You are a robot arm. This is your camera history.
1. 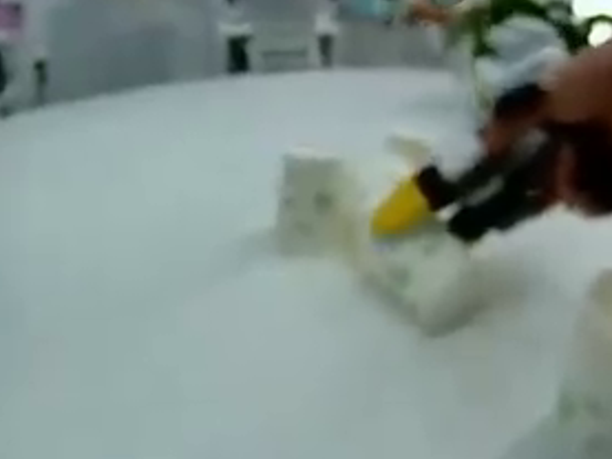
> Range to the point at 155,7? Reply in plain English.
Maybe 1.059m.
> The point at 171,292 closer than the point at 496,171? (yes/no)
No.
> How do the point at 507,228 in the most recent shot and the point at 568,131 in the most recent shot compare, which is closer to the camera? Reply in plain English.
The point at 568,131 in the most recent shot is closest.
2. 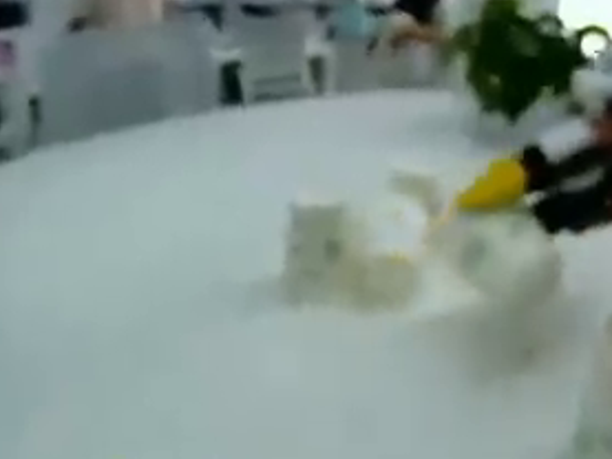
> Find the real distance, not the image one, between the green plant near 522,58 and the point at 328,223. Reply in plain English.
That's roughly 0.596m.
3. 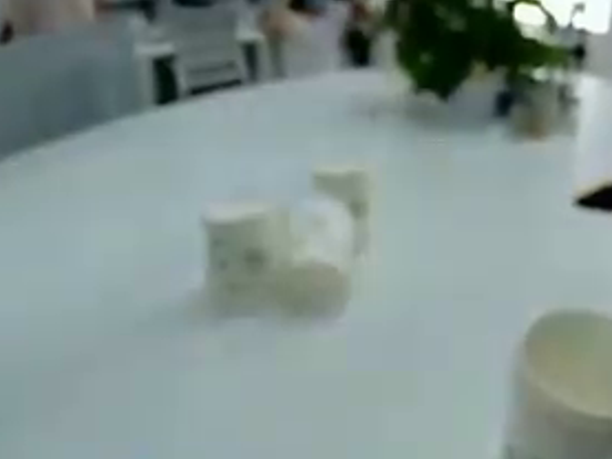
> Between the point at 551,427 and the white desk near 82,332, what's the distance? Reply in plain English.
Around 0.367m, point to point.
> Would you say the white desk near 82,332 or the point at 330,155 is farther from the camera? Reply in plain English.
The point at 330,155, it's more distant.
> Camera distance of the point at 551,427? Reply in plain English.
0.169m.
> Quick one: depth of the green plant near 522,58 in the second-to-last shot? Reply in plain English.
Around 0.741m.
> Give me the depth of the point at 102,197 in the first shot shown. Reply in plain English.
Approximately 0.507m.
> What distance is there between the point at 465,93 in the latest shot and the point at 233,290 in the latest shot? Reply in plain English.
That's roughly 0.674m.
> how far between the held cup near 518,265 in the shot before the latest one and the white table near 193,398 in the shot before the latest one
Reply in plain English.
About 0.229m, straight-line.
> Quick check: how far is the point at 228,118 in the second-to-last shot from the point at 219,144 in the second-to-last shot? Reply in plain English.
It's about 0.262m.
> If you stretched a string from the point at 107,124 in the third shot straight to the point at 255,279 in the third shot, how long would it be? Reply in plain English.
~0.870m
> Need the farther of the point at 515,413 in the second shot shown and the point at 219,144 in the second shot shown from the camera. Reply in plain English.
The point at 219,144 in the second shot shown lies farther out.
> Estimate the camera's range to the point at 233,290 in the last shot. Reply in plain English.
That's 0.378m.
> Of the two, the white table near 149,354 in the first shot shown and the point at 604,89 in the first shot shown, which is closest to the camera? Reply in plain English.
Looks like the point at 604,89 in the first shot shown.
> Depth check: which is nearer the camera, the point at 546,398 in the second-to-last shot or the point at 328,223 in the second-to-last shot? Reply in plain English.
Should be the point at 546,398 in the second-to-last shot.
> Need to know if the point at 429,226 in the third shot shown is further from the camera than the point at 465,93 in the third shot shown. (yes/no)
No.
